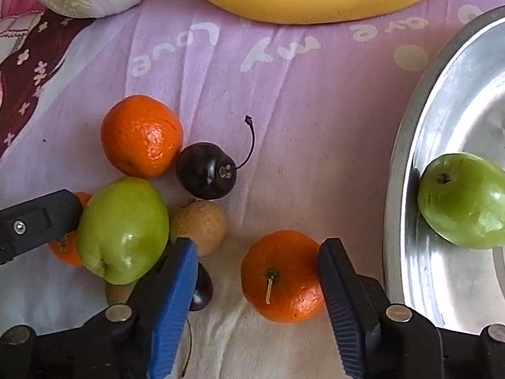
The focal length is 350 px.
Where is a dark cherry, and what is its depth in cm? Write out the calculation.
Pixel: (207, 173)
Opposite edges: (211, 143), (233, 186)
Size in pixels = sqrt((233 - 211)**2 + (186 - 143)**2) = 48 px
Real size ~ 2.2 cm
Depth = focal length * real size / size in pixels = 350 * 2.2 / 48 = 16.0 cm
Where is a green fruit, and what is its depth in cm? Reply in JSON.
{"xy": [468, 199], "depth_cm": 10.8}
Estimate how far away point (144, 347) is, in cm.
6.6
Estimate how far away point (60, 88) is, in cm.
20.1
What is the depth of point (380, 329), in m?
0.073
